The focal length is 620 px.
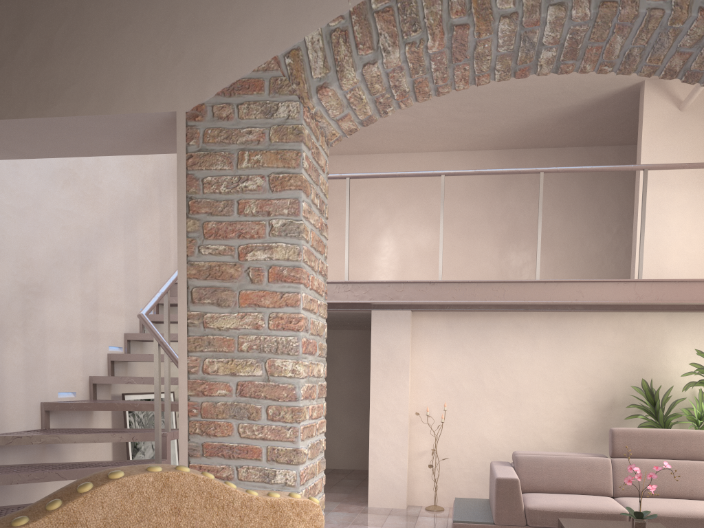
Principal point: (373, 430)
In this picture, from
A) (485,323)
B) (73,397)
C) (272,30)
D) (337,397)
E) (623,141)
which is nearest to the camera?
(272,30)

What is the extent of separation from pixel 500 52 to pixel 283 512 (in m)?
2.04

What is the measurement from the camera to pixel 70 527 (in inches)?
24.7

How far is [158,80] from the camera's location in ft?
7.02

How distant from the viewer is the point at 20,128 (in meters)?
2.32

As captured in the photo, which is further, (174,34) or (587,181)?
(587,181)

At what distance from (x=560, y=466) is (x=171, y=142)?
13.2 ft

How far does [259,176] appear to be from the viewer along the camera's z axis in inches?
83.4

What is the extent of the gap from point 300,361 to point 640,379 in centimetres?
495

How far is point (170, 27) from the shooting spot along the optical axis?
2.12 m

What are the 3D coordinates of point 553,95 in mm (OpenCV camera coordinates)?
(1843, -3433, 6381)

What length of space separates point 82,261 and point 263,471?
3.40 m

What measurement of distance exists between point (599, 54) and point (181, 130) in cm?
147

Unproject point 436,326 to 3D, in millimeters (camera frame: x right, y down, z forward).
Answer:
(656, -1066, 6414)

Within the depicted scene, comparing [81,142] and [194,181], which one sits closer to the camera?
[194,181]

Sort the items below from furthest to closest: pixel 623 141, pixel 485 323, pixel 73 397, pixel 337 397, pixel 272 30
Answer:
pixel 337 397
pixel 623 141
pixel 485 323
pixel 73 397
pixel 272 30

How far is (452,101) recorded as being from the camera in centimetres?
656

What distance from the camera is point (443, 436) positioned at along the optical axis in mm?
6493

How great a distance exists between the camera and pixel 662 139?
19.8 ft

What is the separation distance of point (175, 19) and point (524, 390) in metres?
4.86

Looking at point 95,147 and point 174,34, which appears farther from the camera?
point 95,147

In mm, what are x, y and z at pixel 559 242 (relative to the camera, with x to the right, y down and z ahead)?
(2367, -2383, 7893)

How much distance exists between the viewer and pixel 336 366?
356 inches
